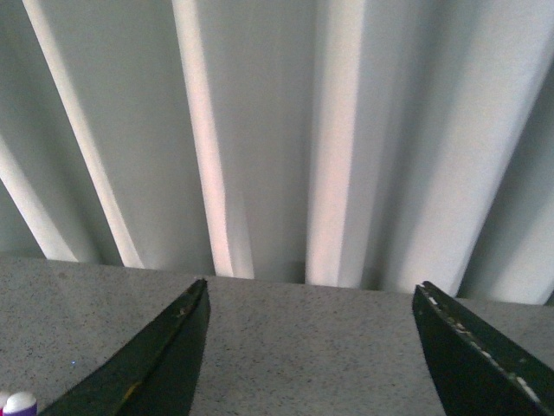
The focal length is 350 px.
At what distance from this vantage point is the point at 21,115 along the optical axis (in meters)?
0.371

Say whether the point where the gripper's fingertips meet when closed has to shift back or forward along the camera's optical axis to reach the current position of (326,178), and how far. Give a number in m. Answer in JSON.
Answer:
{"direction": "forward", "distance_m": 0.242}

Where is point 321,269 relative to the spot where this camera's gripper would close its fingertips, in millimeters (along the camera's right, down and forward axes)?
(46, 47, 319)

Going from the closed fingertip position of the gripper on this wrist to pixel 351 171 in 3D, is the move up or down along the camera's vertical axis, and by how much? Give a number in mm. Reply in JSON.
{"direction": "up", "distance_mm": 64}

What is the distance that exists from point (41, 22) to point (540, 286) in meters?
0.558

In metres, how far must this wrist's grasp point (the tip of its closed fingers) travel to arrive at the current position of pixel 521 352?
0.052

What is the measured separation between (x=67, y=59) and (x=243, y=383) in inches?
13.34

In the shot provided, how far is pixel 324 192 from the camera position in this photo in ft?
1.156

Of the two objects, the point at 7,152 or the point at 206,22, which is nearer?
the point at 206,22

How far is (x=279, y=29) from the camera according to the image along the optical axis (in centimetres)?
30.8

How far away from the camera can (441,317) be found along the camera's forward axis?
82mm

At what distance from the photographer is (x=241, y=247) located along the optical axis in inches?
17.27

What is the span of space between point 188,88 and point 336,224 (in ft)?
0.664

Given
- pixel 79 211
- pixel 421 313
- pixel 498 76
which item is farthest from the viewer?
pixel 79 211

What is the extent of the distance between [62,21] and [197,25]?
0.116 meters

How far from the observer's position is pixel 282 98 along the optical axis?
34.3 cm

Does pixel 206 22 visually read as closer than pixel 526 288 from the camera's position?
Yes

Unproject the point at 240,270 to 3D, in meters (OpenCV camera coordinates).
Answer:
(-0.049, 0.077, 0.457)

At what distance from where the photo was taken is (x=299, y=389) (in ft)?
1.078

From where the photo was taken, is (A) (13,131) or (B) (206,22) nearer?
(B) (206,22)

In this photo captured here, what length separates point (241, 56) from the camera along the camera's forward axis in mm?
316

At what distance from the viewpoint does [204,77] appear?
0.986 feet

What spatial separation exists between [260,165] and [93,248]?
0.281m

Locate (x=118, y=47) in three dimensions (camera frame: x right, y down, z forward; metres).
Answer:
(-0.148, -0.153, 0.317)

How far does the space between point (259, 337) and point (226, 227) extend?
13.0cm

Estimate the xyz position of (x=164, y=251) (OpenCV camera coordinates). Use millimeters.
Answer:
(-153, 53, 463)

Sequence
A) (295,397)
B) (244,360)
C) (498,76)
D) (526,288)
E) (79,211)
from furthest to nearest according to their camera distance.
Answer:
(79,211)
(526,288)
(244,360)
(295,397)
(498,76)
